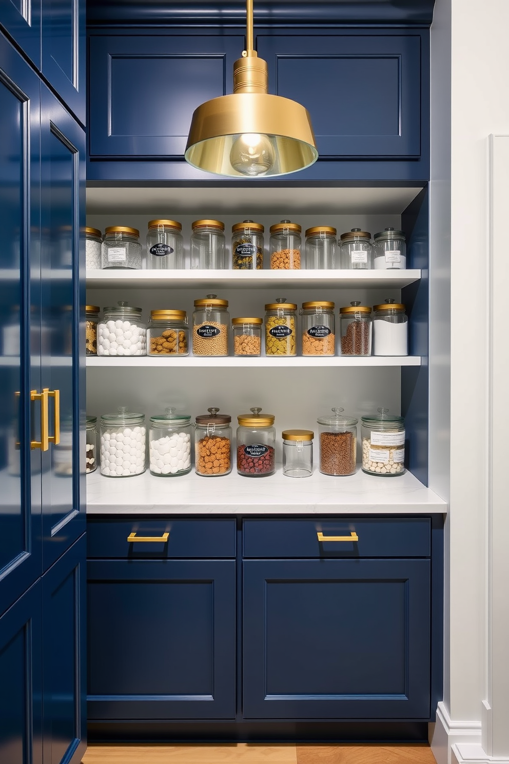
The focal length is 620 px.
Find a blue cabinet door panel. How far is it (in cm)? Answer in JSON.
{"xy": [337, 638], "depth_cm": 205.8}
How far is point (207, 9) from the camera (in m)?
2.095
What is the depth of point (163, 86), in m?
2.141
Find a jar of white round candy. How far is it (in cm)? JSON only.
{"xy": [123, 444], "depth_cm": 230.2}
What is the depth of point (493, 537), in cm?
195.4
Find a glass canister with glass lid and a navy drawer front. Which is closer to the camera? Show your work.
Glass canister with glass lid: pixel (383, 444), depth ≈ 230.0 cm
Navy drawer front: pixel (338, 537), depth ≈ 202.0 cm
Compare the depths: 202.0 < 230.0
Closer: navy drawer front
